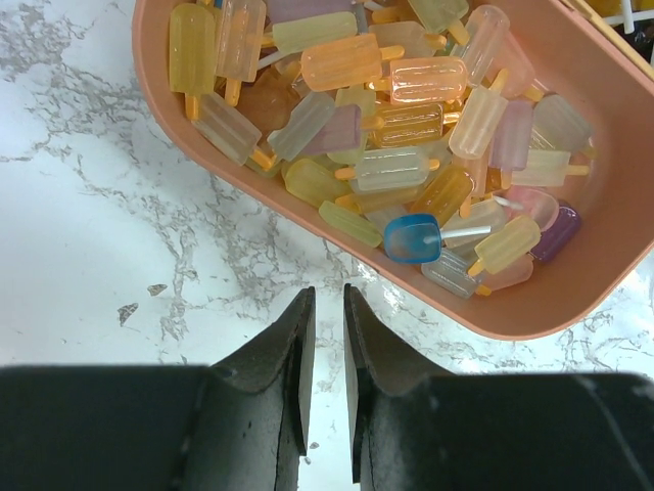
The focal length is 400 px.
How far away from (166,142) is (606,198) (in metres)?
0.188

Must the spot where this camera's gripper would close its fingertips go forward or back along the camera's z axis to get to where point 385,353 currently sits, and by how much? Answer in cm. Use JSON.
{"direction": "back", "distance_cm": 6.3}

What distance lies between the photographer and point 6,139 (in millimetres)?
162

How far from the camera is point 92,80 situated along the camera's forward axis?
15.7 centimetres

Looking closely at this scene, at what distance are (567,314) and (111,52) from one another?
207mm

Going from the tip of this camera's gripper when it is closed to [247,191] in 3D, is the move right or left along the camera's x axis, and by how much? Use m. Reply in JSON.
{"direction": "left", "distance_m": 0.026}

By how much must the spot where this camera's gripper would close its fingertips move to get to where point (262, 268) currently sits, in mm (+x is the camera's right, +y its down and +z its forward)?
(-31, -8, 39)

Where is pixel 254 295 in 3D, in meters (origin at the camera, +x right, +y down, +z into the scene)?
(-0.037, 0.023, 0.193)

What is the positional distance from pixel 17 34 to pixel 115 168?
0.057 metres

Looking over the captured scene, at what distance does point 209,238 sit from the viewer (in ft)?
0.597

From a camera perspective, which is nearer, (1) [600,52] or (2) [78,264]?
(1) [600,52]

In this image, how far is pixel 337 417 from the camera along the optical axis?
0.221 metres

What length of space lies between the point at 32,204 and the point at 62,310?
0.171ft

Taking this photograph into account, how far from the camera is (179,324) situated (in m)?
0.196

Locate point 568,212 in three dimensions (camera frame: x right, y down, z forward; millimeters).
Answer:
(103, -15, 174)

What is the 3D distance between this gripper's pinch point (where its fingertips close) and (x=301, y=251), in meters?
0.043

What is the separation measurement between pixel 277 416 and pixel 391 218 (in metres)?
0.121

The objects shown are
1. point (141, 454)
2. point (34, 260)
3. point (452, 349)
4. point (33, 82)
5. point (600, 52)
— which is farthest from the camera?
point (452, 349)

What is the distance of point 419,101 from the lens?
0.474ft

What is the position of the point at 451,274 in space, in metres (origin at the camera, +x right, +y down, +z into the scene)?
(0.051, 0.012, 0.174)

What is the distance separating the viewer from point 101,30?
0.496 ft

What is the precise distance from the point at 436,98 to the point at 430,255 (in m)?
0.060

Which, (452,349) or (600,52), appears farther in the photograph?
(452,349)

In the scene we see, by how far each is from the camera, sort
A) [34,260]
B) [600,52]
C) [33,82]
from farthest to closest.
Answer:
[34,260] → [33,82] → [600,52]

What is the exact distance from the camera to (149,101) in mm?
121

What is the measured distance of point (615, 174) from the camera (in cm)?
16.3

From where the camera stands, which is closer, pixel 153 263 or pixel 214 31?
pixel 214 31
